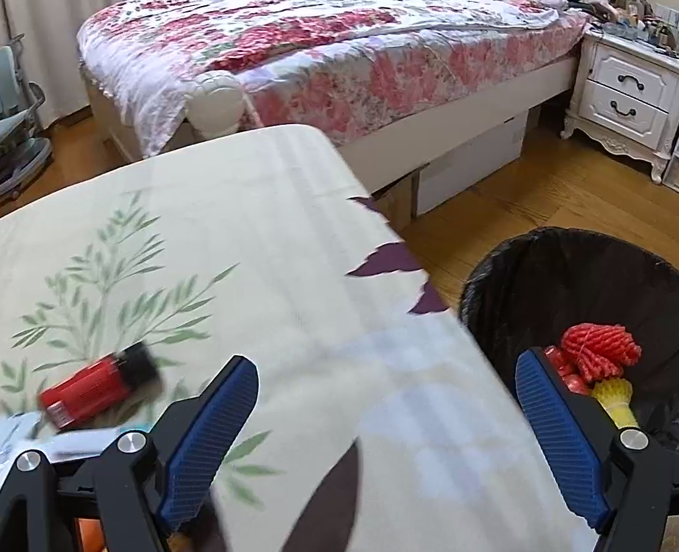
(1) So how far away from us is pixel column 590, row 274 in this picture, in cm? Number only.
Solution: 36.0
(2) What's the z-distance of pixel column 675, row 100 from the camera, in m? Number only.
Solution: 1.096
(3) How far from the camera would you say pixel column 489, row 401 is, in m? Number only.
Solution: 0.186
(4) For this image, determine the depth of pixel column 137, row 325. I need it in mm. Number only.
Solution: 223
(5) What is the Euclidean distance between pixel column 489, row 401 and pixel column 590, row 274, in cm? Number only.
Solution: 26.0
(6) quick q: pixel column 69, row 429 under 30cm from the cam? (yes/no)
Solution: Yes
